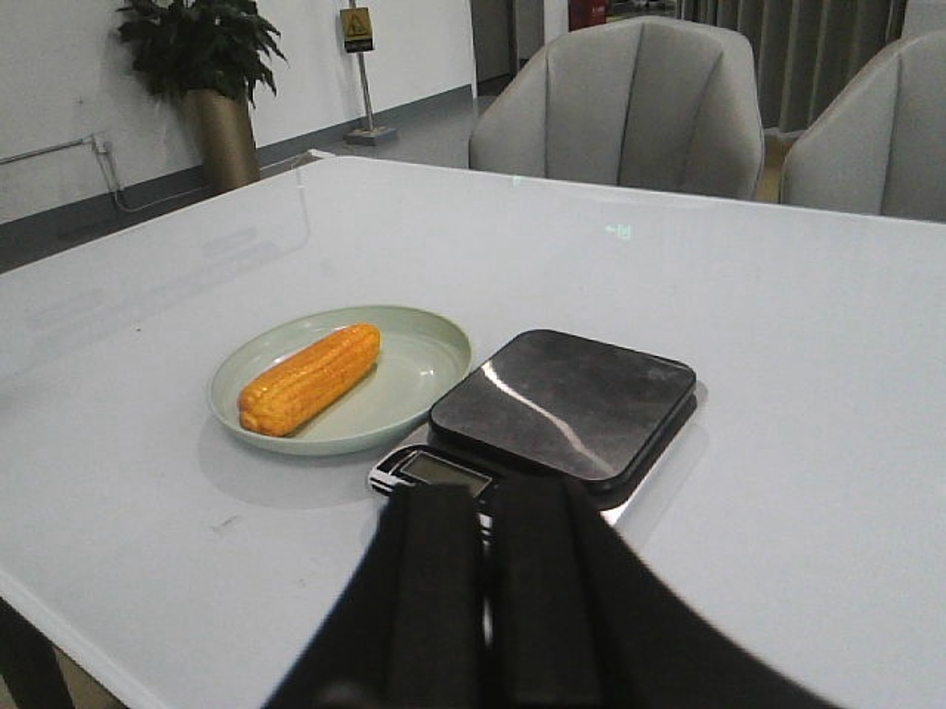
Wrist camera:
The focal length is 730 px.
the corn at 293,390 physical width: 4.4cm
